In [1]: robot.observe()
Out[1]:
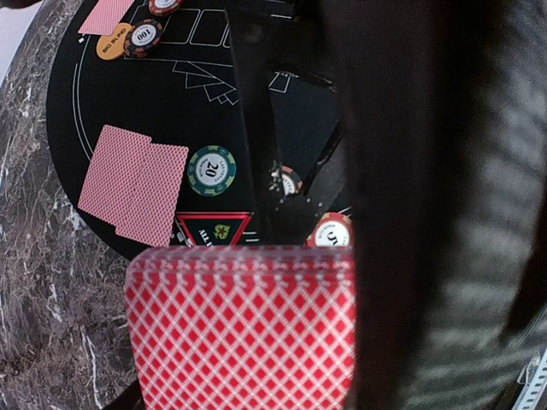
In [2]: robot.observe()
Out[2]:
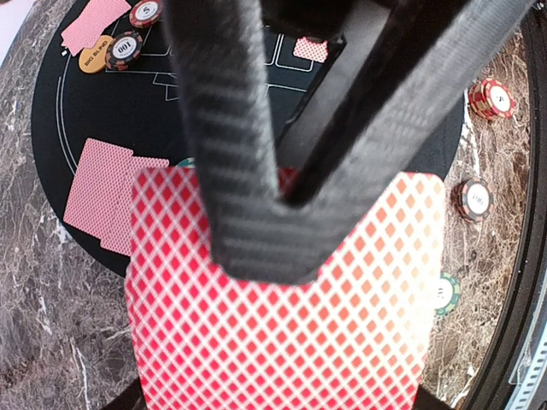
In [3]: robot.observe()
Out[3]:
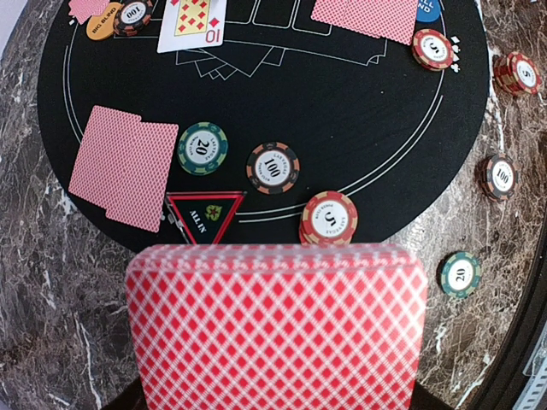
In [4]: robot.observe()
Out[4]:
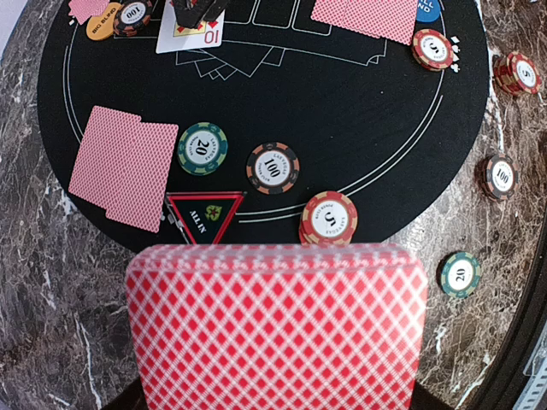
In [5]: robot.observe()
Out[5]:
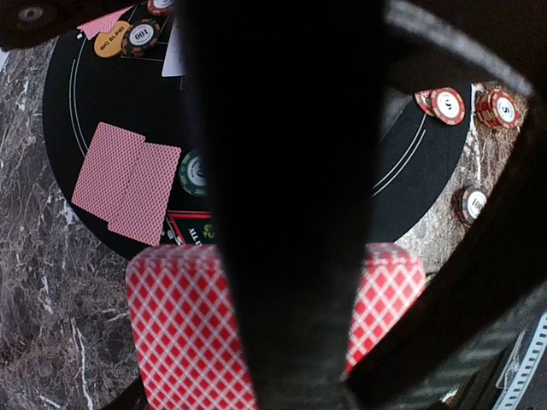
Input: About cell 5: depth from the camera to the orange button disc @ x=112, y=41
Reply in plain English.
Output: Close to 0.257m.
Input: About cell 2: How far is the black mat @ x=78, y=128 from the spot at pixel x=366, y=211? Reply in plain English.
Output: approx 0.308m
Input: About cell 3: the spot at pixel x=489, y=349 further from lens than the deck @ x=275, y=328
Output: Yep.
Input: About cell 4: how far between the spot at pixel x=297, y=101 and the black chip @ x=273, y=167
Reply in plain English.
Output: roughly 0.057m
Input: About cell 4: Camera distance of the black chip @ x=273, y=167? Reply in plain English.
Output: It's 0.220m away.
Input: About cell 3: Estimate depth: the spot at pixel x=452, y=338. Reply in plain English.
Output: It's 0.211m away.
